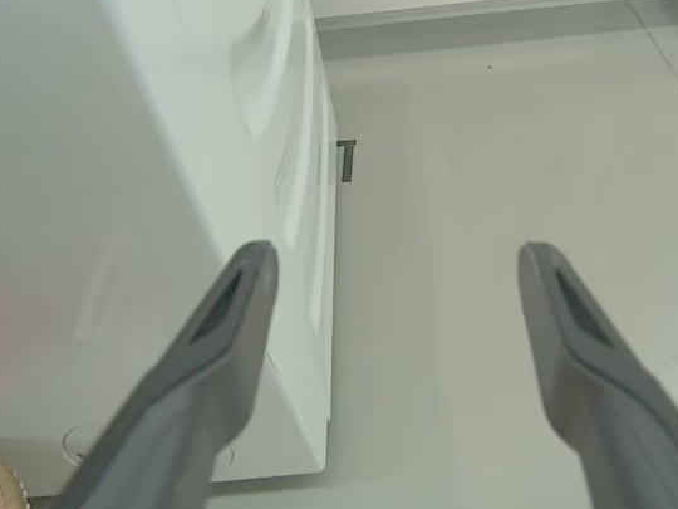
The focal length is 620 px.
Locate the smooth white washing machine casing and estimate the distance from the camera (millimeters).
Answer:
(122, 67), 202 millimeters

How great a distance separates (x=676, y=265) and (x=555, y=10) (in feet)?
1.66

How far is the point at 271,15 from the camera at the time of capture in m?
0.41

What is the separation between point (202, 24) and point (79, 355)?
0.579 feet

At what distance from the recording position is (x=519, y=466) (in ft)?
1.48

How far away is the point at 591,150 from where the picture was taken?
67.4 cm

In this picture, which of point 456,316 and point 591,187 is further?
point 591,187

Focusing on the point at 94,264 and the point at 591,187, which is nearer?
the point at 94,264

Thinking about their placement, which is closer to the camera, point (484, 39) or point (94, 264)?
point (94, 264)

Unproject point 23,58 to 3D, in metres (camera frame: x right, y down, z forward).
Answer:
(-0.102, -0.063, 0.199)

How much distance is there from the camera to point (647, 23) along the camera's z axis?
2.738 ft

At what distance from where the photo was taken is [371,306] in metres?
0.57

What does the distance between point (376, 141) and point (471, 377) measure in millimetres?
334

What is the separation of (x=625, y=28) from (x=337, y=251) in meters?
0.56

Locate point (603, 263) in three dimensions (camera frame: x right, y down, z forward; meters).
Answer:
(0.245, 0.008, 0.566)

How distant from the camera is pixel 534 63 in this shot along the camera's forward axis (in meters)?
0.81

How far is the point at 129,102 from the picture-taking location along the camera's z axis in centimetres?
21.2

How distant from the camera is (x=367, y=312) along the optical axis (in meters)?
0.56
